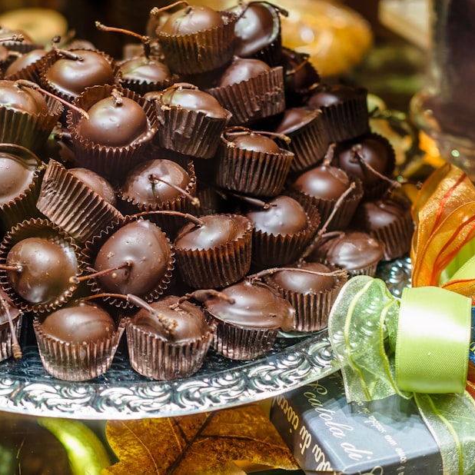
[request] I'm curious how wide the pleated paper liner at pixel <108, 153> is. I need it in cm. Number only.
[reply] 3.9
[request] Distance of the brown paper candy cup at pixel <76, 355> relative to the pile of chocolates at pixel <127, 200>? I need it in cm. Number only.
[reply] 6.6
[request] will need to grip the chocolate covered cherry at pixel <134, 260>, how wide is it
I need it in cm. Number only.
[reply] 2.9
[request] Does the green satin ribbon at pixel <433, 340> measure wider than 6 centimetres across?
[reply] No.
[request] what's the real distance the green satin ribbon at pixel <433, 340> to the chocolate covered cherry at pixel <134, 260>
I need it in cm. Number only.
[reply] 11.5
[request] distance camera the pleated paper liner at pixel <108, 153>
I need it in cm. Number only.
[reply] 40.8
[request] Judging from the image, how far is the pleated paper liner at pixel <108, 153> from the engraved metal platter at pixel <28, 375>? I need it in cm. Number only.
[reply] 9.2
